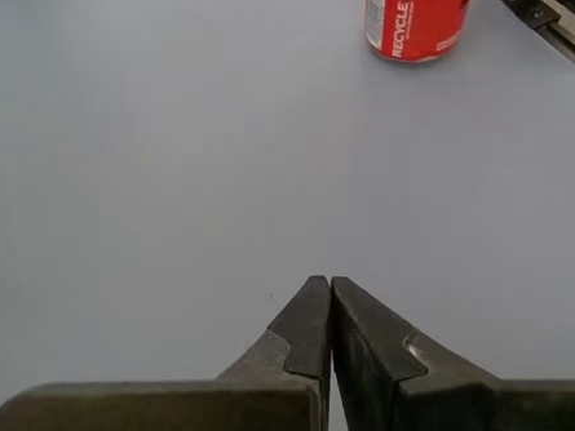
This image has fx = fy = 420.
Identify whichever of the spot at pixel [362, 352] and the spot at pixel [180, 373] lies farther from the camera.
The spot at pixel [180, 373].

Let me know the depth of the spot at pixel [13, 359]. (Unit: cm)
21.2cm.

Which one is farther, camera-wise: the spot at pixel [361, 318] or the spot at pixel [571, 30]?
The spot at pixel [571, 30].

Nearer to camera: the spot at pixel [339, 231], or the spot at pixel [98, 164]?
The spot at pixel [339, 231].

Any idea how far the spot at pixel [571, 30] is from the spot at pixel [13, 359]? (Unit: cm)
39.7cm.

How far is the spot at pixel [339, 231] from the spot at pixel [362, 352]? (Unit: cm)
15.7cm.

